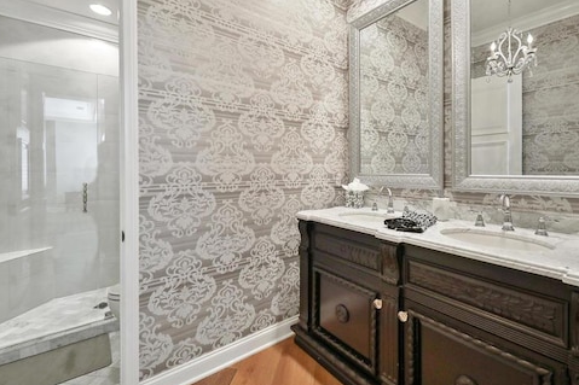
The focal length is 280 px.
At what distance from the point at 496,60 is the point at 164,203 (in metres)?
1.93

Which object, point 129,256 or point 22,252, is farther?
point 22,252

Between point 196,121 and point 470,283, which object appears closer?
point 470,283

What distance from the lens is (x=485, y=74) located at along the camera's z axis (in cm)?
145

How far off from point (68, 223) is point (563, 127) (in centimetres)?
368

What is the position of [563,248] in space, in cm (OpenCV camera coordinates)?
(106, 21, 107)

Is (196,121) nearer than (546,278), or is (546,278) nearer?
(546,278)

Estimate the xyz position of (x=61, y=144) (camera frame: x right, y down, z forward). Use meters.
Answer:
(-2.10, -0.46, 2.63)

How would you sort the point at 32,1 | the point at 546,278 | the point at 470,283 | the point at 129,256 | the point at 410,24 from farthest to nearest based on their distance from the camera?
the point at 32,1
the point at 410,24
the point at 129,256
the point at 470,283
the point at 546,278

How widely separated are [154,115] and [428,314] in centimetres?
162

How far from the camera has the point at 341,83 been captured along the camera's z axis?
219 cm

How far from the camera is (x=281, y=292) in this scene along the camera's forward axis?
203 centimetres

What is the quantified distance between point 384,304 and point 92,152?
2876mm

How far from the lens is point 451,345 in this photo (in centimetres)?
118

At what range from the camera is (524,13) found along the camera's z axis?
4.24 ft

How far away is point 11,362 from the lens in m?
1.92

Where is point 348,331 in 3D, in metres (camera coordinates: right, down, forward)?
(0.34, 0.77, 1.65)

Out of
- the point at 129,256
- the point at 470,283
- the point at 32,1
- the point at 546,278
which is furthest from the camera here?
the point at 32,1

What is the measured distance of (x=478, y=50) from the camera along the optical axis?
1455 millimetres

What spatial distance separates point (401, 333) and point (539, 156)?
1079 millimetres

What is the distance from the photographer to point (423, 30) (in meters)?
1.67

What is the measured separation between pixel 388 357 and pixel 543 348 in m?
0.64

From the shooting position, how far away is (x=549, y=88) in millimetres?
1256
